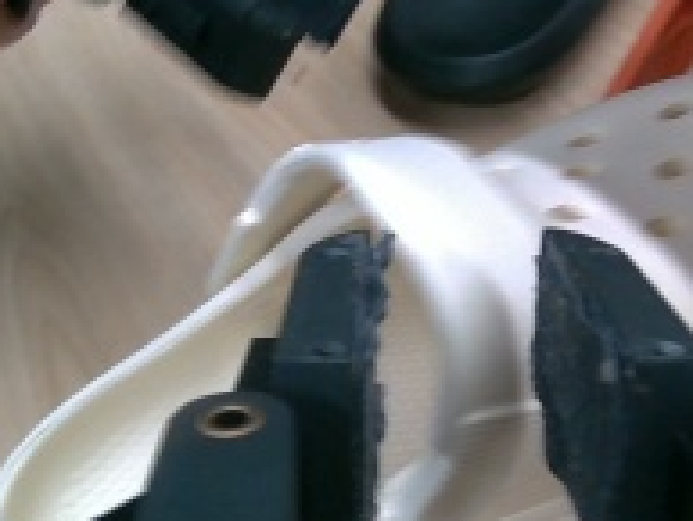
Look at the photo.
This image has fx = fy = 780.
<question>Q: distance between the point at (289, 397) and the point at (245, 177) in meters?</question>
<answer>Best guess: 0.255 m.</answer>
<question>Distance from camera: which is greater, the point at (37, 84) or the point at (138, 203)?</question>
<answer>I think the point at (37, 84).</answer>
<question>Depth of the point at (245, 177) minus depth of the point at (289, 397) in meters?</question>
<answer>That's about 0.248 m.</answer>
<question>Estimate the camera's range to the point at (666, 393). [meters]</question>
<answer>0.069 m.</answer>
